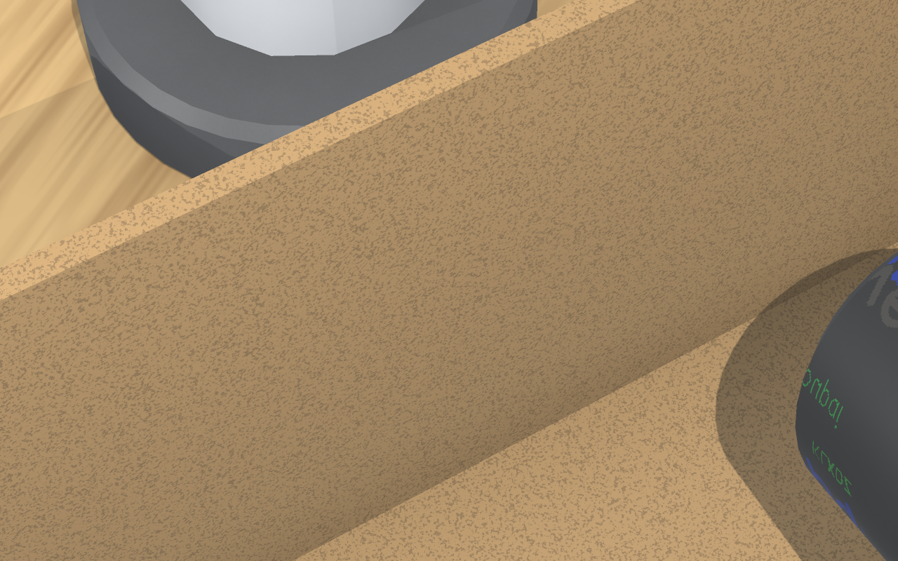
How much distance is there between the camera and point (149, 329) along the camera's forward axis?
0.46m

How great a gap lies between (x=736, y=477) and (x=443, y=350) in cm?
10.3

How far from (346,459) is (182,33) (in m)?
0.15

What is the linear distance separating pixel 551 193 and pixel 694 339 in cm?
11.7

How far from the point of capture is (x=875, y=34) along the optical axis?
529mm

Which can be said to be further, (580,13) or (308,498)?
(308,498)

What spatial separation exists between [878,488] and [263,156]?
0.14 m

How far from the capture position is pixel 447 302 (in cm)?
51.7

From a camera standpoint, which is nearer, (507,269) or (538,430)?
(507,269)

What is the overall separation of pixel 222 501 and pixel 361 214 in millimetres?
99

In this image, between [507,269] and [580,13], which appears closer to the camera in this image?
[580,13]

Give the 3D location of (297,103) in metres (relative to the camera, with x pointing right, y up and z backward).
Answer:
(-0.043, 0.051, -0.620)

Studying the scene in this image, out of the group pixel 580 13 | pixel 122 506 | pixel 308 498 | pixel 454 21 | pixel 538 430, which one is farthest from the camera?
pixel 454 21

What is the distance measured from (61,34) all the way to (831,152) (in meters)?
0.25

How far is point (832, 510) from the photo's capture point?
0.58 m

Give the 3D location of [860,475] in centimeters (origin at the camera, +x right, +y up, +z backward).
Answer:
(8.6, -4.1, -45.3)

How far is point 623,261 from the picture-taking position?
21.60 inches

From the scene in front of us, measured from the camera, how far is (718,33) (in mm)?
490

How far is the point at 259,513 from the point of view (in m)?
0.55

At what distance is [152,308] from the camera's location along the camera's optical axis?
45.3 cm

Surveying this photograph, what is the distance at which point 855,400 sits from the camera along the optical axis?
0.45 m

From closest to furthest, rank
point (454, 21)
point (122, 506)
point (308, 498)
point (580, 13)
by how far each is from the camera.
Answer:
point (580, 13) → point (122, 506) → point (308, 498) → point (454, 21)

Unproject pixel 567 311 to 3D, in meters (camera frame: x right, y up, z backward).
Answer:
(0.030, -0.008, -0.553)
